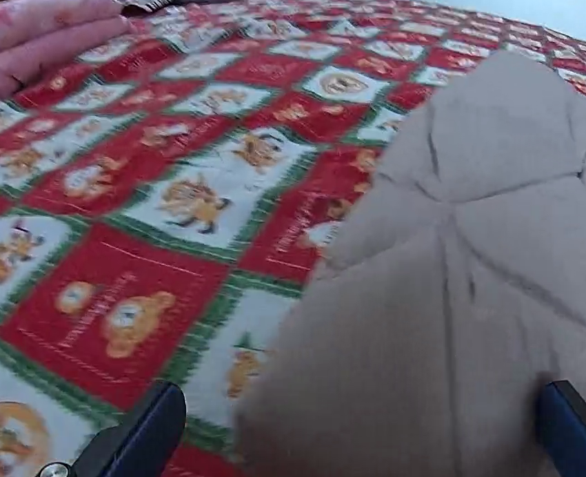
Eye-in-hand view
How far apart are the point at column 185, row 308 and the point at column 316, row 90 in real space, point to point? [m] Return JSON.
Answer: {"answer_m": 0.304}
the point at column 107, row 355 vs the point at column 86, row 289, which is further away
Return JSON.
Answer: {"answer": "point at column 86, row 289"}
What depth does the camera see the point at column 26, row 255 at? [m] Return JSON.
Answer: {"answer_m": 0.225}
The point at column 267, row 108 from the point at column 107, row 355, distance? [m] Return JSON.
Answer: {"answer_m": 0.280}
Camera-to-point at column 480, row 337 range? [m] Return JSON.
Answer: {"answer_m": 0.101}
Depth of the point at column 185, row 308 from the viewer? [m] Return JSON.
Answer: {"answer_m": 0.200}
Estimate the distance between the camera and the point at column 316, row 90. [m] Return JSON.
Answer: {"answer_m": 0.427}
